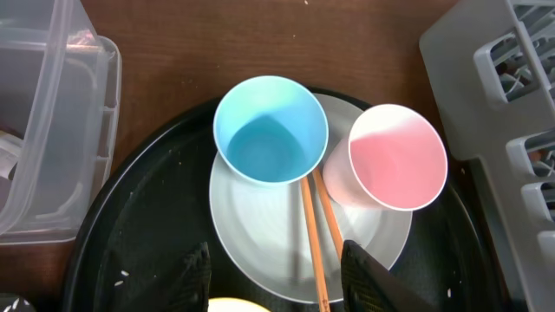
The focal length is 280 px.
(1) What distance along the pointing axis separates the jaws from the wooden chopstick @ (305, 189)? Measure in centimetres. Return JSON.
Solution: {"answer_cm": 14.4}
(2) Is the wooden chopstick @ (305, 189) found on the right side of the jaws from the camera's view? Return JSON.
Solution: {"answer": true}
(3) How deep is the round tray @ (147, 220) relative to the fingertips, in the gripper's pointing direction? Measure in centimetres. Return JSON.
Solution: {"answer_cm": 12.1}
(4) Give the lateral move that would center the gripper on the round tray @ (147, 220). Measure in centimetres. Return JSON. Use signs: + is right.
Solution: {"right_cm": -11.1}
